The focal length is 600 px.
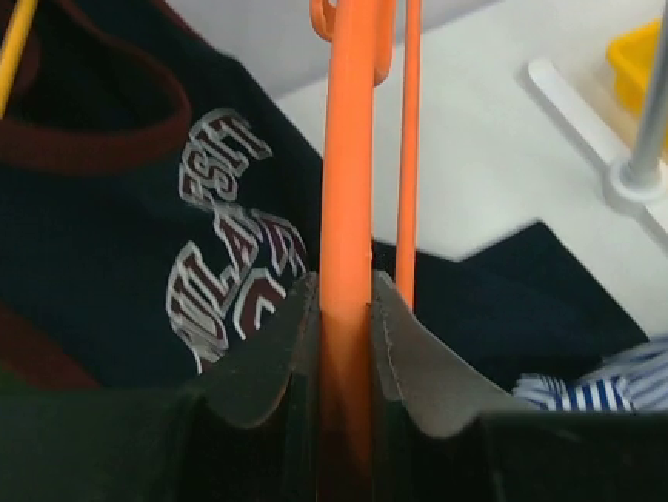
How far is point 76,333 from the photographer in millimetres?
246

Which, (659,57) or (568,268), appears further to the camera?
(568,268)

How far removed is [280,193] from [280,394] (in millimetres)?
393

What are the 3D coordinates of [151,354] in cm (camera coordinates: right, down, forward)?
(-8.6, 4.9, 28.9)

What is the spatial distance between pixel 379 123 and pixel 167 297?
43.5 cm

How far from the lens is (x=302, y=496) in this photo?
0.084 m

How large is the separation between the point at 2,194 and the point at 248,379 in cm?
18.6

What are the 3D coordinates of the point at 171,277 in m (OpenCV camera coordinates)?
(-0.086, 0.014, 0.322)

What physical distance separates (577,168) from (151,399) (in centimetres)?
63.1

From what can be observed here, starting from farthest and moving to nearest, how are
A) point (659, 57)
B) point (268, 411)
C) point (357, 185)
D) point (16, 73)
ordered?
point (659, 57), point (16, 73), point (357, 185), point (268, 411)

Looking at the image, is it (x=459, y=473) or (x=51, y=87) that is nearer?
(x=459, y=473)

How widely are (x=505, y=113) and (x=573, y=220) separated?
6.02 inches

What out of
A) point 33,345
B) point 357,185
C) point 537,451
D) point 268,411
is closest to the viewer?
point 537,451

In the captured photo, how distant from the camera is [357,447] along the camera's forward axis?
10.6cm

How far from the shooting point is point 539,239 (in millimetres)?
567

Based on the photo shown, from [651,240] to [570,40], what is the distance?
27.2cm

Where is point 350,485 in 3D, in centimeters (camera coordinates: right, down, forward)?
(0.3, 4.0, 10.5)

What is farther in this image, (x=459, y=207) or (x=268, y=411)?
(x=459, y=207)

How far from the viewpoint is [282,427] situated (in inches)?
2.62

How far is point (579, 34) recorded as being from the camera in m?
0.686

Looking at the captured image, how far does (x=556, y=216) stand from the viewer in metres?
0.584

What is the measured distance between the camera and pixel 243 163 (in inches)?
18.01

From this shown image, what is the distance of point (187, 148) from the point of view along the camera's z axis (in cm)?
40.6
